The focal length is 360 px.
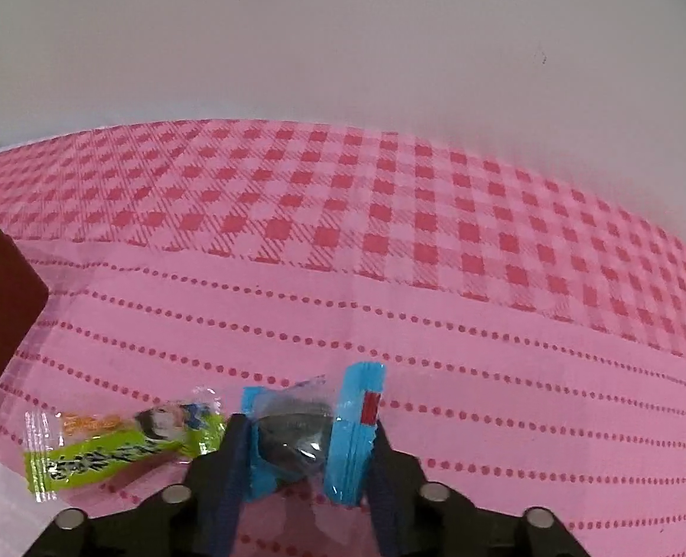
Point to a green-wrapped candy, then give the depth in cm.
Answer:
(110,451), 8.3 cm

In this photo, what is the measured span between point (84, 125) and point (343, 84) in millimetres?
272

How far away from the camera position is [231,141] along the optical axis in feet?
0.79

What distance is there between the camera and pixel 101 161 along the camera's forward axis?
239 mm

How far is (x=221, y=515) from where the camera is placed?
0.06 meters

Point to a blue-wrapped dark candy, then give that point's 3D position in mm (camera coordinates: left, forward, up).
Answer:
[305,439], at (10, 96, -46)

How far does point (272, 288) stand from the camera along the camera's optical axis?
0.15m

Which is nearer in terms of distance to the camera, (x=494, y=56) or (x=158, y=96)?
(x=494, y=56)

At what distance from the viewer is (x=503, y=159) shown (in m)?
0.25

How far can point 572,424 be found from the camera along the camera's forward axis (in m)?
0.12

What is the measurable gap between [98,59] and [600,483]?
0.45 metres

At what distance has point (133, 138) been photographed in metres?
0.26

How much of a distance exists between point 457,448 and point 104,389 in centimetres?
13.6

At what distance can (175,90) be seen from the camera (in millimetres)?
256

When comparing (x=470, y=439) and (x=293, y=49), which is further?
(x=293, y=49)

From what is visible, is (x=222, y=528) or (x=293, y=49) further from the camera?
(x=293, y=49)

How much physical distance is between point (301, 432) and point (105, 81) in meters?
0.35

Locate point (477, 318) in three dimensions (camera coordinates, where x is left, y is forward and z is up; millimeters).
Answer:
(-59, 149, -16)

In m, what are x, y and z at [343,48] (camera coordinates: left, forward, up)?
(-0.005, 0.219, 0.164)
